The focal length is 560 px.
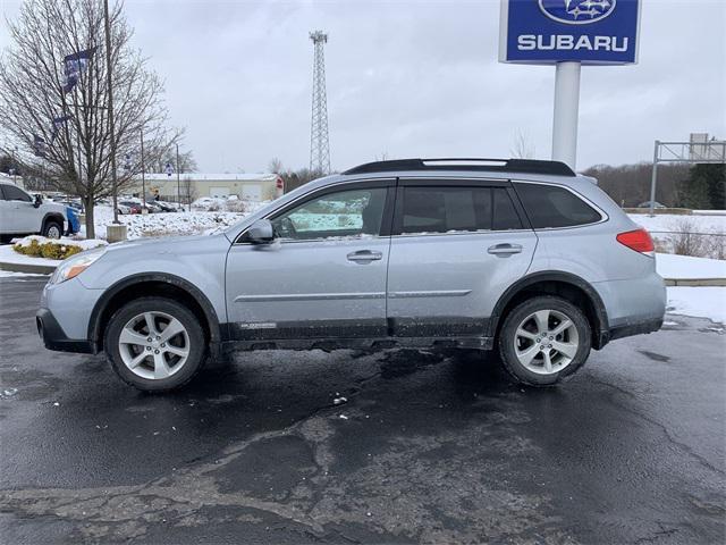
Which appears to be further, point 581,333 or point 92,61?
point 92,61

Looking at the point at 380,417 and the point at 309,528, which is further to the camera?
the point at 380,417

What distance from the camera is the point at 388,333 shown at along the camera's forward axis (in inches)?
183

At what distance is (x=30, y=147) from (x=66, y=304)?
1147 centimetres

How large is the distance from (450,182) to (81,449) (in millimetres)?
3395

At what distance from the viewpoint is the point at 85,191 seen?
1450cm

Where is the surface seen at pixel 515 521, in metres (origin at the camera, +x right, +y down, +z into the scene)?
(0.76, 1.25, 2.83)

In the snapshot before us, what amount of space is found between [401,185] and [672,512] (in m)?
2.99

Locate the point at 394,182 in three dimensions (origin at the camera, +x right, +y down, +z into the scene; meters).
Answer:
(0.26, -0.76, 4.76)

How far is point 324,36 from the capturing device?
230ft

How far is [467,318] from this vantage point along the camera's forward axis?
464cm

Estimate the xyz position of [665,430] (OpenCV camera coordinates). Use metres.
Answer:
(2.13, 1.11, 3.97)

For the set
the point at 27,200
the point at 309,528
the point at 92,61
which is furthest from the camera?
the point at 27,200

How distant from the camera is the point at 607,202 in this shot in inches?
190

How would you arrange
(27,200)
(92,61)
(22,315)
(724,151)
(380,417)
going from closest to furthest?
1. (380,417)
2. (22,315)
3. (92,61)
4. (27,200)
5. (724,151)

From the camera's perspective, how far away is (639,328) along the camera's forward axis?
477 cm

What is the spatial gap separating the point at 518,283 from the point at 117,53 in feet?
43.1

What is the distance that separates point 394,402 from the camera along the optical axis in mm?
4457

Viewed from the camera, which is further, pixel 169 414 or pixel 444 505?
pixel 169 414

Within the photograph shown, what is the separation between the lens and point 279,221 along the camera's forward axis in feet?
15.2

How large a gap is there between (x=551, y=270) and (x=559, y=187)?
749 mm

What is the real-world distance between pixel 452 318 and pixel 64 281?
316 centimetres

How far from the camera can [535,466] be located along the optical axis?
3.42m
